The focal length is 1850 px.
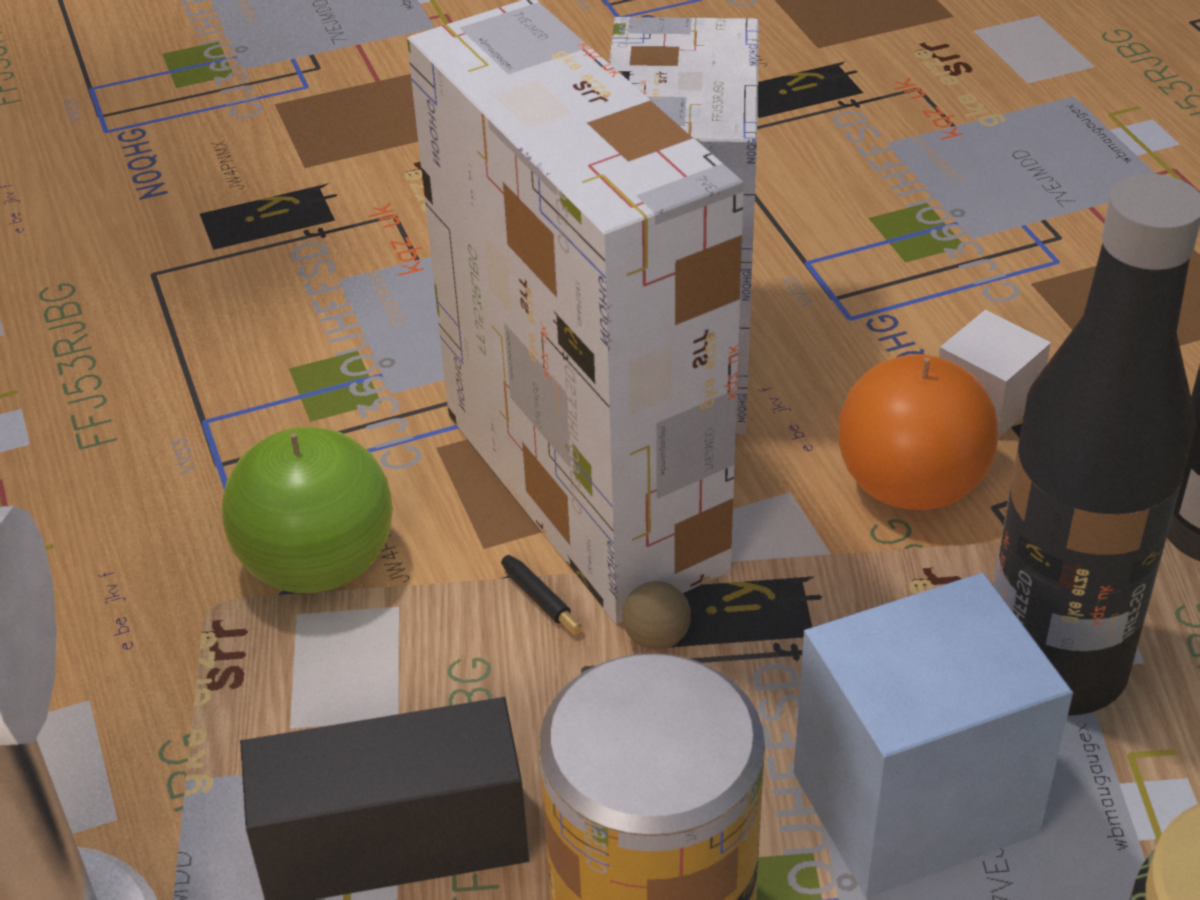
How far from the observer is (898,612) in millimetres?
671

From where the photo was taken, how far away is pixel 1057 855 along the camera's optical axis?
69.5 centimetres

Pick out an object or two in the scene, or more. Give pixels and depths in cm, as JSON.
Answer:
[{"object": "box", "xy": [583, 296], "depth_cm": 68.0}, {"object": "plug", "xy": [540, 593], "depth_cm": 78.7}]

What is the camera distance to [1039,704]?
640 mm

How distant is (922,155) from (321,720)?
1.602 feet

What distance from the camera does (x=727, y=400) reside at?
0.733m

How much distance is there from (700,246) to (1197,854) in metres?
0.272

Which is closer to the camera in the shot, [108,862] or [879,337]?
[108,862]

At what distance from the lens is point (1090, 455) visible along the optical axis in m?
0.649

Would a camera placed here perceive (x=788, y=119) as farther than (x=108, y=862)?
Yes

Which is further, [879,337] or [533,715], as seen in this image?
[879,337]

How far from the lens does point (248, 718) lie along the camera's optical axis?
75.3 cm

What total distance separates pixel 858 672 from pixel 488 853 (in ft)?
0.510

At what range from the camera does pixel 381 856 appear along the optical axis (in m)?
0.678

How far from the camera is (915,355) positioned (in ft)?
2.678

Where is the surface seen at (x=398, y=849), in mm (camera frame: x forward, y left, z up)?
(677, 74, -146)

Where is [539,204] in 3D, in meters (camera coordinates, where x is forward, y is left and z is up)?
(0.685, 0.022, 0.091)

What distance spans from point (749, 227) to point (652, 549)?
143 mm
